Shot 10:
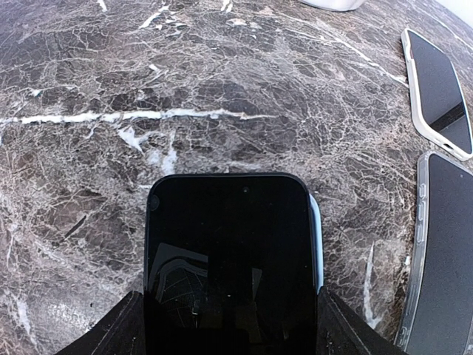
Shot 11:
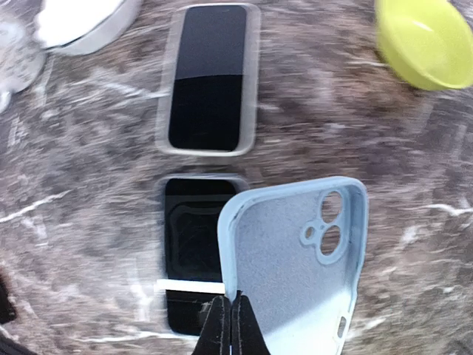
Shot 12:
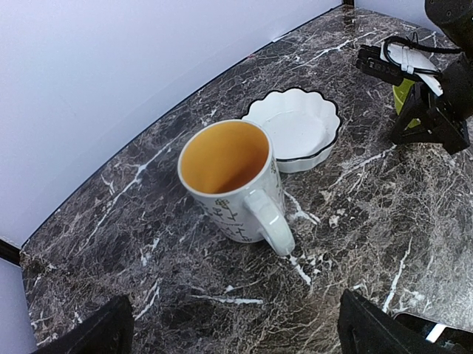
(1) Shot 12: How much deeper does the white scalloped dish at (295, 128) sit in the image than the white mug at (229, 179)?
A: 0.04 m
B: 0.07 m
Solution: B
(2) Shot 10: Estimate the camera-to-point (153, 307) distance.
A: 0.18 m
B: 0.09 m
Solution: B
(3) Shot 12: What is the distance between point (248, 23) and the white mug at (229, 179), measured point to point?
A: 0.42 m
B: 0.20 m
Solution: A
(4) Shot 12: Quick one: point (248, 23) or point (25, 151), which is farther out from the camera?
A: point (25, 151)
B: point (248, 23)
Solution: B
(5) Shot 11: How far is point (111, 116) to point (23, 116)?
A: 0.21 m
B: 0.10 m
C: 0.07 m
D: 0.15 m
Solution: D
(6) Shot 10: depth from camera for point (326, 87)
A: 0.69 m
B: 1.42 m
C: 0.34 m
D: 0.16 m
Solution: D
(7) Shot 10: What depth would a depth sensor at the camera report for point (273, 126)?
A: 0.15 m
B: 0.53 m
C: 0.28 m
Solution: A
